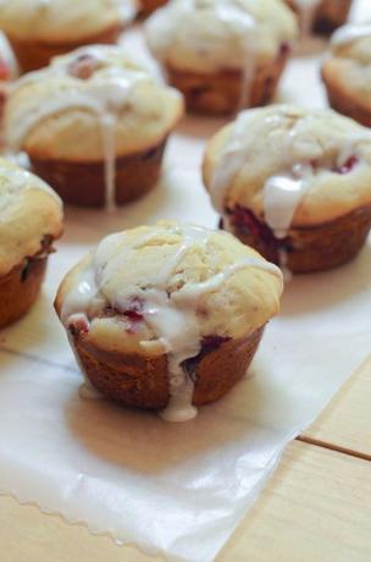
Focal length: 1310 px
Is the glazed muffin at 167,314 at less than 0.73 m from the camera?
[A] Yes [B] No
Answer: A
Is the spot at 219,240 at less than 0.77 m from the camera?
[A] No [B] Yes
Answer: B
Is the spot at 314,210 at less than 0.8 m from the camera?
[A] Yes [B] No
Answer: A
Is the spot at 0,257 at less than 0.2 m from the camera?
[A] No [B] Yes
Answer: A
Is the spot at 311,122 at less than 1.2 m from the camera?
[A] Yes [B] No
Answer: A
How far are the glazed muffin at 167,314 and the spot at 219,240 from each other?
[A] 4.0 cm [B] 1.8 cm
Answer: A
